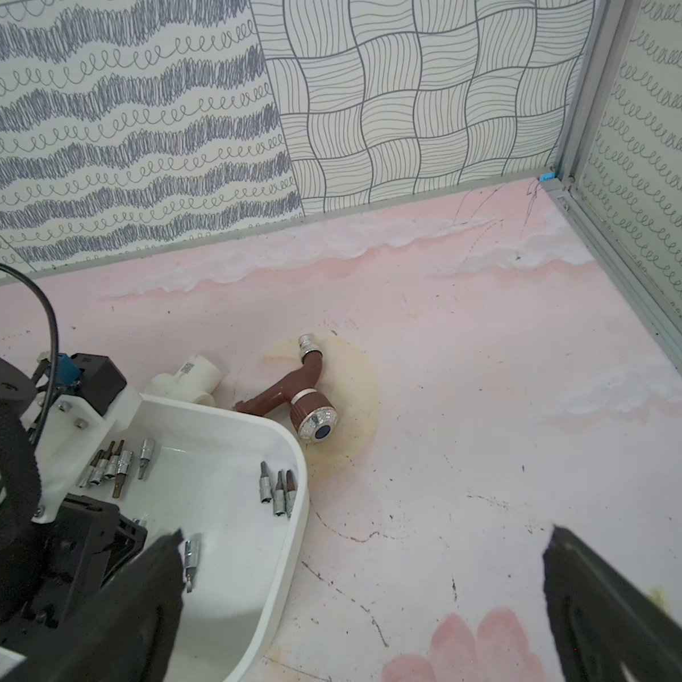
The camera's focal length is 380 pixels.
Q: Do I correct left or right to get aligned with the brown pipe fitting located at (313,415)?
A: left
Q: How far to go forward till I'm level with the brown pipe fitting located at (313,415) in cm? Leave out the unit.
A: 20.0
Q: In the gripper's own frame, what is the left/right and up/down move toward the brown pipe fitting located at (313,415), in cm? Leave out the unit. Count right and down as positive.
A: (-4.2, 11.7)
